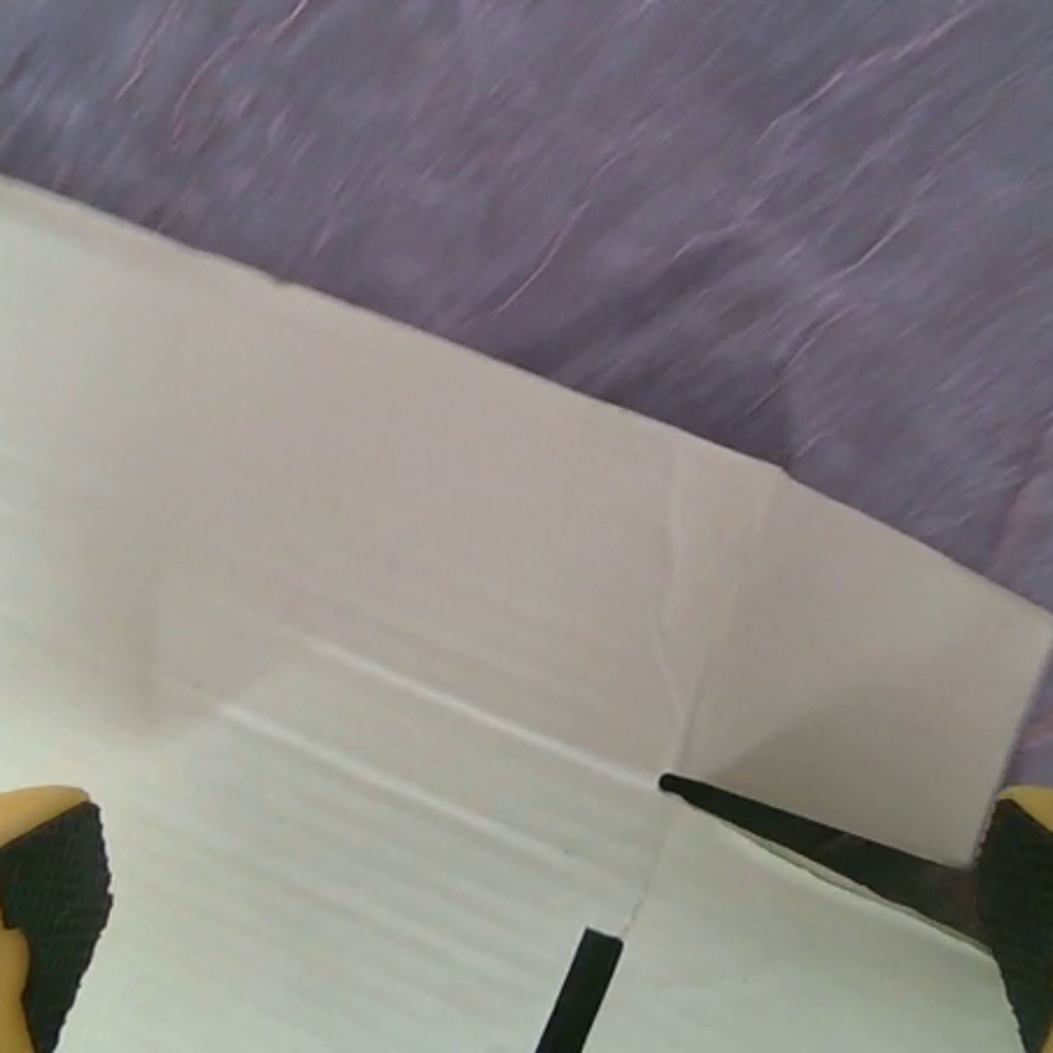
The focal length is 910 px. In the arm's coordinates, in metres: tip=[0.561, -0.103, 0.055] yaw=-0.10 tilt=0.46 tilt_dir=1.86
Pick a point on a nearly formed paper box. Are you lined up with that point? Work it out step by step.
Nearly formed paper box: at (373, 616)
Spot straight below the gripper: (584, 733)
Offset right in the image ≈ -0.030 m
Offset up in the image ≈ 0.016 m
Image right, in the arm's axes = (cos(yaw), sin(yaw)) = (cos(-0.10), sin(-0.10)) = (0.995, -0.100)
Image up, in the arm's axes = (-sin(yaw), cos(yaw)) = (0.100, 0.995)
Move = offset right × image right + offset up × image up = -0.030 × (0.995, -0.100) + 0.016 × (0.100, 0.995) = (-0.028, 0.019) m
New position = tip + move = (0.561, -0.103) + (-0.028, 0.019) = (0.533, -0.084) m
Length of the move = √((-0.028)² + 0.019²) = 0.034 m
Lined up (within 0.02 m)? 0.034 ≥ 0.02, so no
